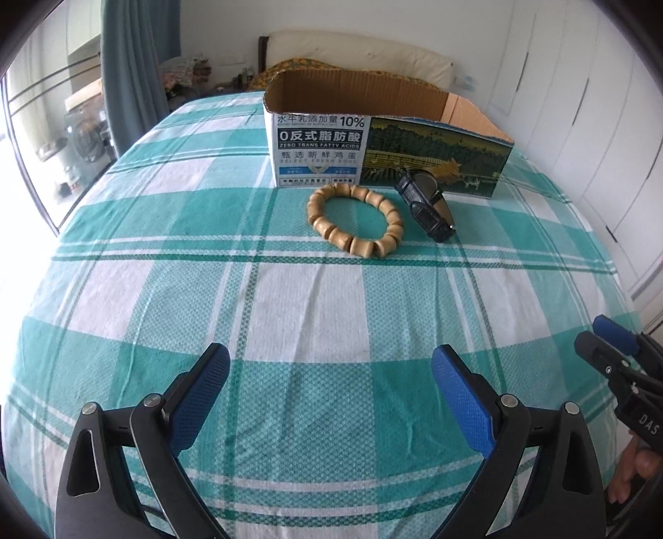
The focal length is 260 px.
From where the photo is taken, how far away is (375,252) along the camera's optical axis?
19.1 centimetres

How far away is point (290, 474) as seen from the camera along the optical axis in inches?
3.97

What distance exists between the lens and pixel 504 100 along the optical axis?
65.80 inches

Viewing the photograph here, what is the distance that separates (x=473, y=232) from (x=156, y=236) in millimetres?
306

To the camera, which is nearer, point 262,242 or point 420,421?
point 420,421

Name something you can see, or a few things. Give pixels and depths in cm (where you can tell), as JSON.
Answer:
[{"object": "cardboard box", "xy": [385, 145], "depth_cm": 21.4}, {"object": "wooden bead bracelet", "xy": [355, 221]}, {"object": "black watch", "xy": [425, 205], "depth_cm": 19.9}]

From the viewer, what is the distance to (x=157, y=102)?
1.113m

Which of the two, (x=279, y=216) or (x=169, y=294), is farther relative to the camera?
(x=279, y=216)

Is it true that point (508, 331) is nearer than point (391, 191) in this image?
Yes

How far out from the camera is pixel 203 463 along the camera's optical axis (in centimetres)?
9.7

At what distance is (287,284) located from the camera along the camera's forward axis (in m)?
0.174

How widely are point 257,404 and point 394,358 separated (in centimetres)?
8.5

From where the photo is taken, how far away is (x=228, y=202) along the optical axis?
0.224 metres

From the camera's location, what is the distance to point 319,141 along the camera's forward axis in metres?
0.206

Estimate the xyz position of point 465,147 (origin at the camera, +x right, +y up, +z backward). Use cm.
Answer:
(14.2, 13.2, -21.5)

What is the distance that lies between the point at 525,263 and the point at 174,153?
0.467 m

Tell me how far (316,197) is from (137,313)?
0.571 ft

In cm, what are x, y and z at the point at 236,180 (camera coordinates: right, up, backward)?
(-9.9, 10.1, -24.8)
